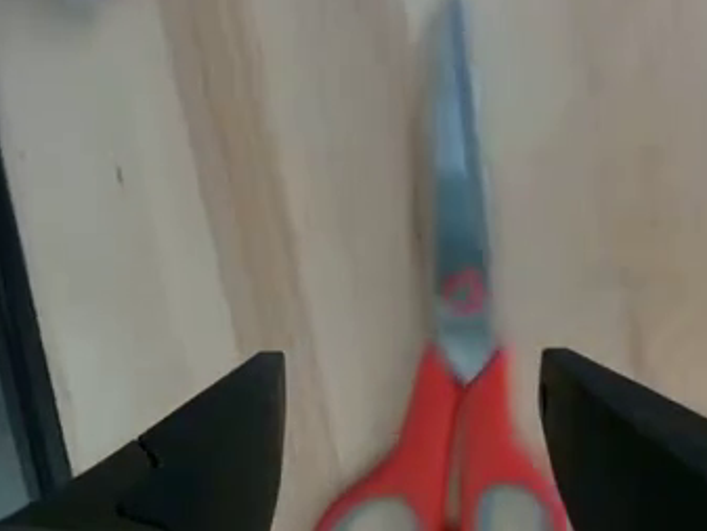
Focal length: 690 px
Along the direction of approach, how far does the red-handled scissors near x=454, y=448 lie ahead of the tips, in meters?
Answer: 0.069 meters.
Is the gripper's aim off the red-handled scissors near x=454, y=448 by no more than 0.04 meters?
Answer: No.
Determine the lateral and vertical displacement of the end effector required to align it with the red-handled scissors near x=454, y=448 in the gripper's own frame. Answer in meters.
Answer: 0.016 meters to the right and 0.060 meters down.
